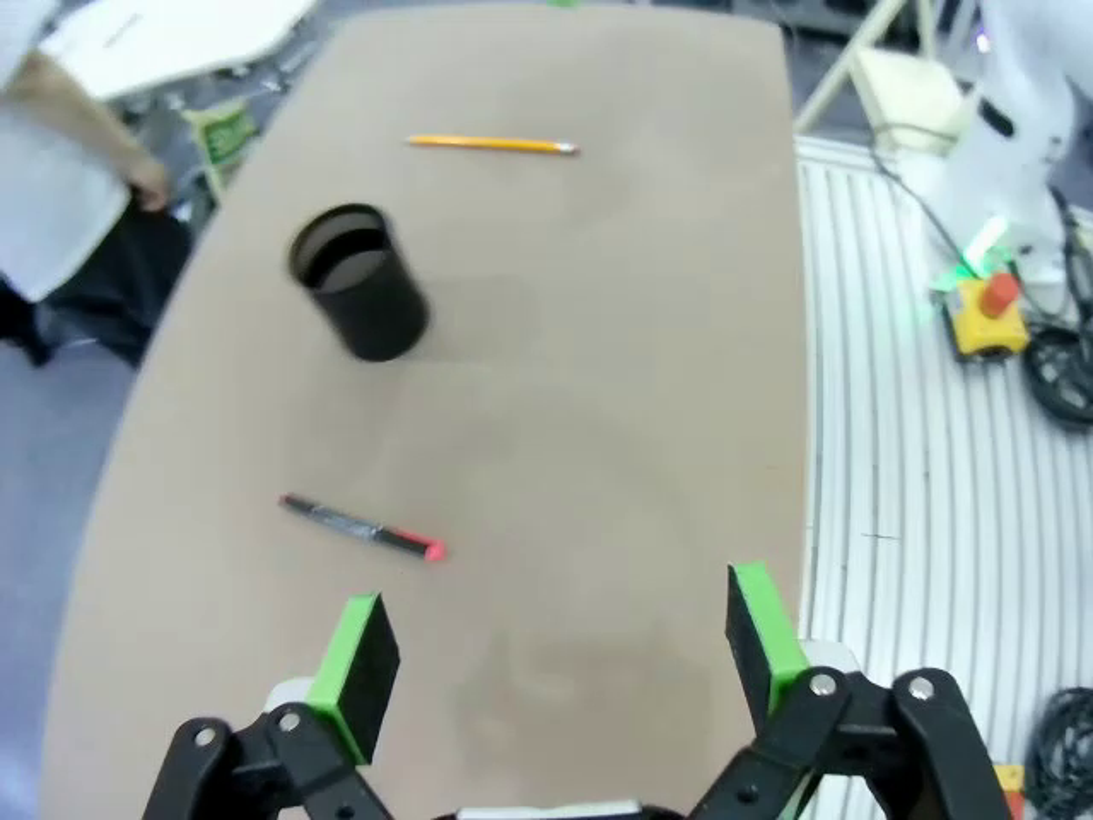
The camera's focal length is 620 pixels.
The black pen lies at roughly 0.43 metres from the camera.
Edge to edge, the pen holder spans 0.07 metres.
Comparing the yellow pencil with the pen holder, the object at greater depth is the yellow pencil.
